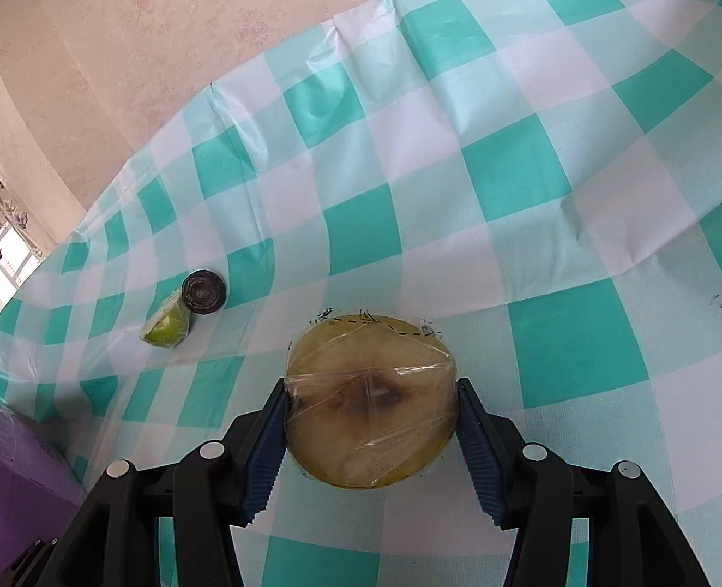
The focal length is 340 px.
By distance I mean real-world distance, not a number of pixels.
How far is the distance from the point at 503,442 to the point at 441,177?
0.567 ft

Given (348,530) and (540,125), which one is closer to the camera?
(348,530)

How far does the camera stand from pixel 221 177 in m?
0.282

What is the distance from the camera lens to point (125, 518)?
46 mm

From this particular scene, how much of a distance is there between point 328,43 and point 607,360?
0.278m

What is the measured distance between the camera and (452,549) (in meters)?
0.092

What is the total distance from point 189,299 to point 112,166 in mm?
748

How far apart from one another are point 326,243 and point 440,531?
0.673ft

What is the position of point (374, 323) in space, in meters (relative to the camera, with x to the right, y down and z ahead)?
(0.005, 0.010, 0.117)

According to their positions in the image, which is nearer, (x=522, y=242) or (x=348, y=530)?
(x=348, y=530)

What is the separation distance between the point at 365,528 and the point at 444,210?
0.589 feet

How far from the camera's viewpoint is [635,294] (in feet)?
0.383

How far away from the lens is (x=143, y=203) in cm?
32.5

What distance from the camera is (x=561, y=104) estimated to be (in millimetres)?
155

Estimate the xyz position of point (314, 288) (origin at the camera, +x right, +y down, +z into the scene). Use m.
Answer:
(-0.033, -0.004, 0.238)

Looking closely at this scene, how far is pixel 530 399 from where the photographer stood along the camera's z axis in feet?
0.387

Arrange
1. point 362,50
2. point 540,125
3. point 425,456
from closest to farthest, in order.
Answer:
point 425,456 < point 540,125 < point 362,50

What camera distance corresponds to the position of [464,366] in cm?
14.4

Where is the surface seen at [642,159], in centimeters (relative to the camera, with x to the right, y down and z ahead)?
(13.3, -6.5, 10.8)

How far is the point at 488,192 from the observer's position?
0.185 meters

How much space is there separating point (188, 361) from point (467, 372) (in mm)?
227

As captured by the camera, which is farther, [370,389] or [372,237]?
[372,237]

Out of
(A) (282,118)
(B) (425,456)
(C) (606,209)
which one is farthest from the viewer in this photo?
(A) (282,118)
